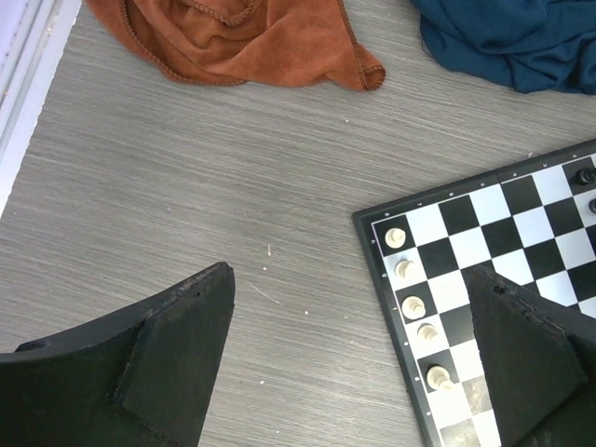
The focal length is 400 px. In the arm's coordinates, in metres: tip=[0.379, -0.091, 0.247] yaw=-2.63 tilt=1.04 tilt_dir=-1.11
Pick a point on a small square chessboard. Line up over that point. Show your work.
Small square chessboard: at (535, 219)
Where the gripper would land: (332, 284)
Offset right in the picture ≈ 0.189 m
Offset up in the picture ≈ 0.060 m
Picture right, in the arm's axes = (cos(yaw), sin(yaw)) = (cos(-2.63), sin(-2.63)) = (-0.872, -0.490)
Picture up, in the arm's axes = (-sin(yaw), cos(yaw)) = (0.490, -0.872)
Move = offset right * picture right + offset up * picture up = 0.189 * (-0.872, -0.490) + 0.060 * (0.490, -0.872) = (-0.135, -0.145) m
Goal = tip + move = (0.379, -0.091) + (-0.135, -0.145) = (0.244, -0.236) m
Length of the move = sqrt((-0.135)^2 + (-0.145)^2) = 0.198 m
Lined up before moving (within 0.02 m)? 0.198 >= 0.02, so no
